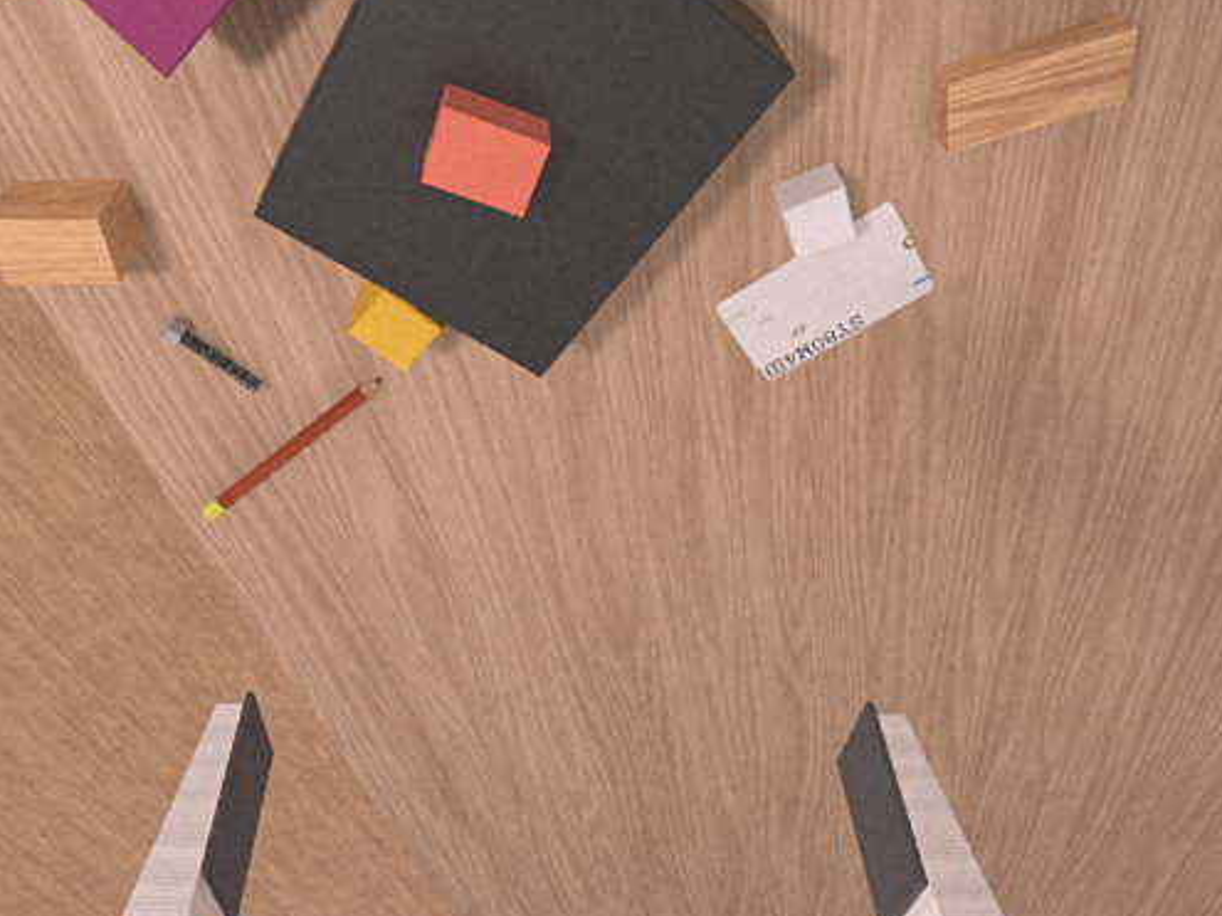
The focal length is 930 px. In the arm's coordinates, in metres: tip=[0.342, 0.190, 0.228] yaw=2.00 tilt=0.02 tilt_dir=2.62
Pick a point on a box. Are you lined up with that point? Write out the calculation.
Box: pixel (551, 55)
Spot straight below the gripper: (528, 21)
Gap right in the image ≈ 0.008 m
Gap up in the image ≈ -0.011 m
Image right, in the arm's axes = (cos(yaw), sin(yaw)) = (cos(2.00), sin(2.00)) = (-0.416, 0.909)
Image up, in the arm's axes = (-sin(yaw), cos(yaw)) = (-0.909, -0.416)
Move = gap right × image right + gap up × image up = 0.008 × (-0.416, 0.909) + (-0.011) × (-0.909, -0.416) = (0.007, 0.012) m
Goal = tip + move = (0.342, 0.190) + (0.007, 0.012) = (0.349, 0.202) m
Length of the move = √(0.007² + 0.012²) = 0.014 m
Lined up (within 0.02 m)? 0.014 < 0.02, so yes
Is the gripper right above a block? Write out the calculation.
Block: pixel (485, 151)
Spot straight below the gripper: (528, 21)
Gap right in the image ≈ -0.014 m
Gap up in the image ≈ -0.034 m
Image right, in the arm's axes = (cos(yaw), sin(yaw)) = (cos(2.00), sin(2.00)) = (-0.416, 0.909)
Image up, in the arm's axes = (-sin(yaw), cos(yaw)) = (-0.909, -0.416)
Move = gap right × image right + gap up × image up = -0.014 × (-0.416, 0.909) + (-0.034) × (-0.909, -0.416) = (0.037, 0.001) m
Goal = tip + move = (0.342, 0.190) + (0.037, 0.001) = (0.379, 0.191) m
Length of the move = √(0.037² + 0.001²) = 0.037 m
Lined up (within 0.02 m)? 0.037 ≥ 0.02, so no
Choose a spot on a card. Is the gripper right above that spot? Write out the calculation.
Card: pixel (825, 295)
Spot straight below the gripper: (528, 21)
Gap right in the image ≈ 0.142 m
Gap up in the image ≈ -0.132 m
Image right, in the arm's axes = (cos(yaw), sin(yaw)) = (cos(2.00), sin(2.00)) = (-0.416, 0.909)
Image up, in the arm's axes = (-sin(yaw), cos(yaw)) = (-0.909, -0.416)
Move = gap right × image right + gap up × image up = 0.142 × (-0.416, 0.909) + (-0.132) × (-0.909, -0.416) = (0.061, 0.184) m
Goal = tip + move = (0.342, 0.190) + (0.061, 0.184) = (0.403, 0.374) m
Length of the move = √(0.061² + 0.184²) = 0.194 m
Lined up (within 0.02 m)? 0.194 ≥ 0.02, so no
